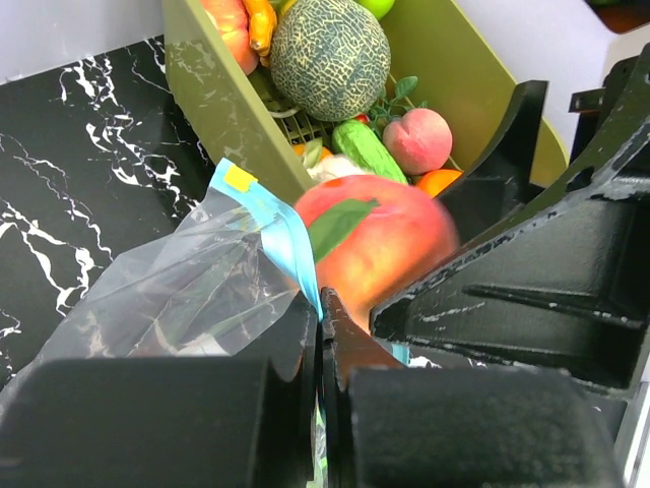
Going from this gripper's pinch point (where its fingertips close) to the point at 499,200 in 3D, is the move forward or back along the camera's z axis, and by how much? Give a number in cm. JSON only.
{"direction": "forward", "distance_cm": 5.6}

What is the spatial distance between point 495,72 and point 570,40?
2.89 inches

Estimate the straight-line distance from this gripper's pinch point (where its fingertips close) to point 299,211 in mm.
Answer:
41

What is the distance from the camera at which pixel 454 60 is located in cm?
42.0

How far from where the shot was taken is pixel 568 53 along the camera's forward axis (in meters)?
0.387

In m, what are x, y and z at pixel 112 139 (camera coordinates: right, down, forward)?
(-0.209, -0.105, 0.383)

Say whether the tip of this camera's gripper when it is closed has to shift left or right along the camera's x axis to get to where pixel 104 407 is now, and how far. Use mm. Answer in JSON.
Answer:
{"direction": "left", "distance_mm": 17}

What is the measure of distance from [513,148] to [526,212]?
3.73 inches

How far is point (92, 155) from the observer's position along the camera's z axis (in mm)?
370

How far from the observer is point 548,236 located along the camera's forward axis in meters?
0.119

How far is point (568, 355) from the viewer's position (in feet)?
0.426

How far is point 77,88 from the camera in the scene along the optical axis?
39.0cm

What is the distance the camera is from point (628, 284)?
0.381ft

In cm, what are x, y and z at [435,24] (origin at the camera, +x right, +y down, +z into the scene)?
(11.7, -23.9, 42.1)

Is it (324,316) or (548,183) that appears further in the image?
(548,183)

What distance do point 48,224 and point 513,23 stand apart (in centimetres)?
48.2

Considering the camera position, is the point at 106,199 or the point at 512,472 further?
the point at 106,199

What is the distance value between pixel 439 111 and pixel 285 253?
14.99 inches

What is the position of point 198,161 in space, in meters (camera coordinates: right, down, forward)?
(-0.133, -0.090, 0.410)

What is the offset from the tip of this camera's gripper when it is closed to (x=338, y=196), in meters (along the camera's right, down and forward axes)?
(0.007, -0.041, 0.018)

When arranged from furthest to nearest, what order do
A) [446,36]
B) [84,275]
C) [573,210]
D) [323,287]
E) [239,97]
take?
[446,36] → [84,275] → [239,97] → [323,287] → [573,210]

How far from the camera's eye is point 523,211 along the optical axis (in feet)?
0.400

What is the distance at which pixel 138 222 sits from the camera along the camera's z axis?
0.363 metres

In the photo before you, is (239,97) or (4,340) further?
(4,340)

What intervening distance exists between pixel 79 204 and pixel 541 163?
0.433 m

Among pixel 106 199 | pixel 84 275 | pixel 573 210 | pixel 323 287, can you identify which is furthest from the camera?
pixel 106 199

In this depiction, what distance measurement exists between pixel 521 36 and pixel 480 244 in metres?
0.386
